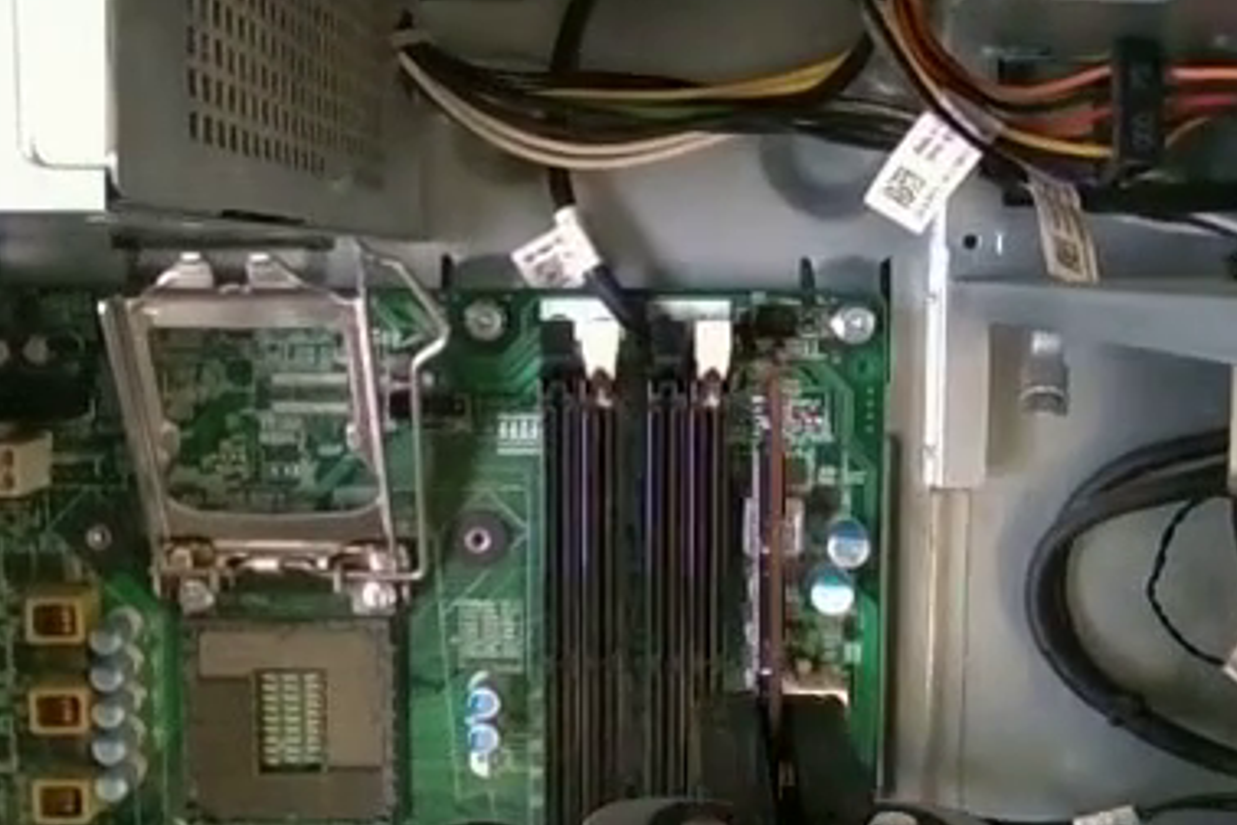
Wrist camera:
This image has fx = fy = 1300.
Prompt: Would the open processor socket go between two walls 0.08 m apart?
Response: yes

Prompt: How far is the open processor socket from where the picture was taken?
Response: roughly 0.258 m

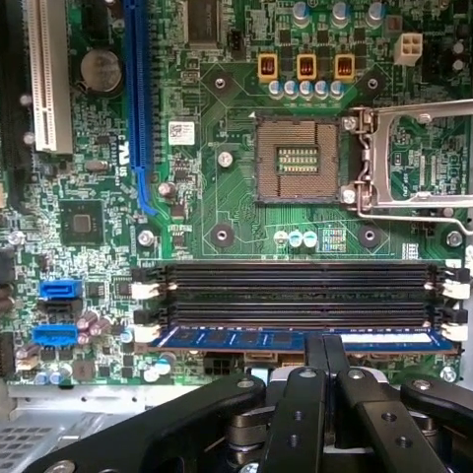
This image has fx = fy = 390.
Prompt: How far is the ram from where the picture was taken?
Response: roughly 0.188 m

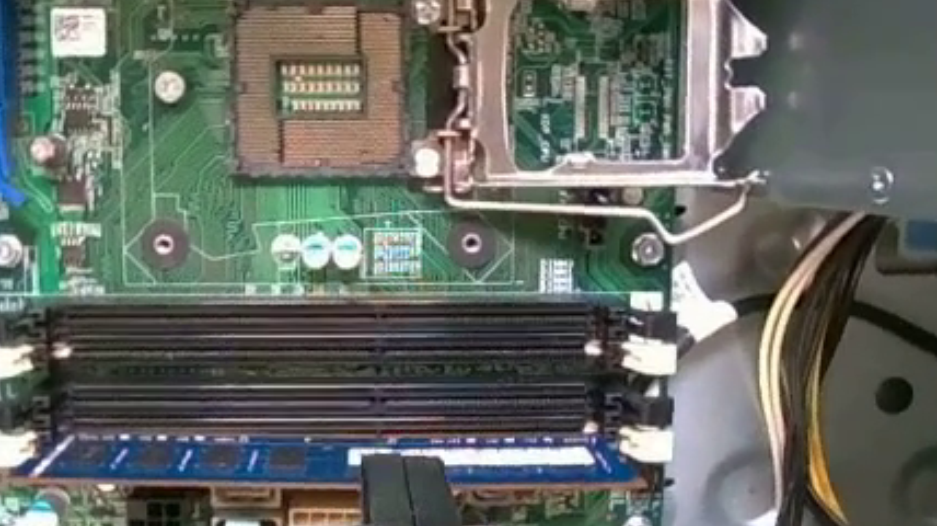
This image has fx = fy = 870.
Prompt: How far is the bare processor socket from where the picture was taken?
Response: roughly 0.207 m

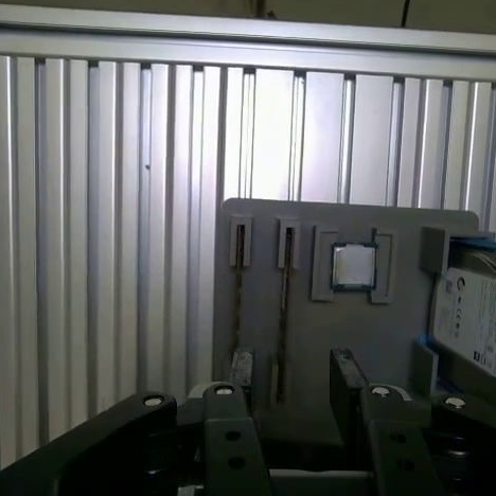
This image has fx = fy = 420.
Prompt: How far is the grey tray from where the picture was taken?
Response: roughly 0.330 m

